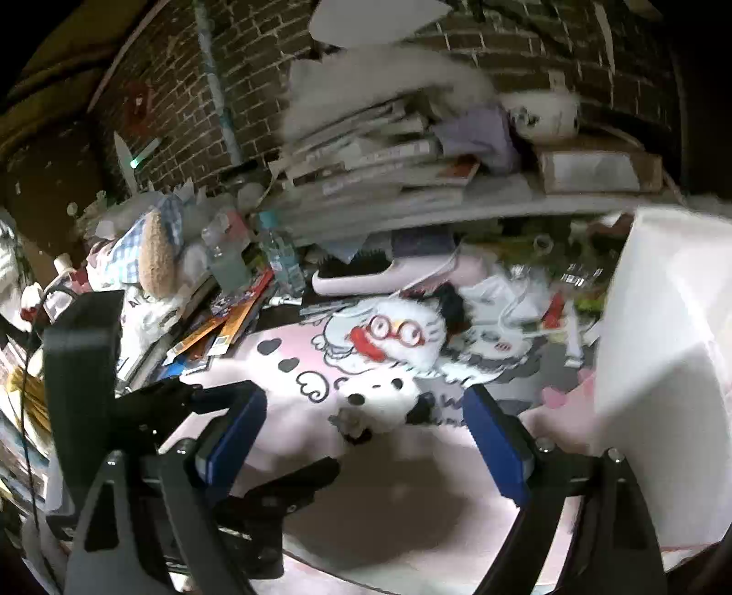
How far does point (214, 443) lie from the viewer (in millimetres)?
71

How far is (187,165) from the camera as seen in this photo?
0.77 metres

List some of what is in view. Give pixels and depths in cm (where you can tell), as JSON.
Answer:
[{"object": "white container", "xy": [664, 343]}, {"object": "small plush", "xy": [380, 402], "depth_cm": 17.7}, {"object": "glasses plush", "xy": [394, 333]}]

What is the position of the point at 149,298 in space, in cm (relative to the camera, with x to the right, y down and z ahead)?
(-28.0, -1.6, 28.4)

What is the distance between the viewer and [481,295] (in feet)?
0.87

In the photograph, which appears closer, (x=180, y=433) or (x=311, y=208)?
(x=180, y=433)

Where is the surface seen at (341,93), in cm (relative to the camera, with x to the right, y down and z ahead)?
(-3.8, -34.6, 34.7)

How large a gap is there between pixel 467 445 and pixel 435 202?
0.23 meters

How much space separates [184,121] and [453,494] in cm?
113.6

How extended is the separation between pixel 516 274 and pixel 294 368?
0.24 meters

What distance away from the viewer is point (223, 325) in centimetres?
32.0

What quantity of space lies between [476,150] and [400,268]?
17.7 centimetres

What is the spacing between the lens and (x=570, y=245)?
0.27 m

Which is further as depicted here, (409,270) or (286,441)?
(409,270)

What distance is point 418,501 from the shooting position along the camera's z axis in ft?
0.46

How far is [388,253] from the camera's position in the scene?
31.7 cm

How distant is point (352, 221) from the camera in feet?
1.04
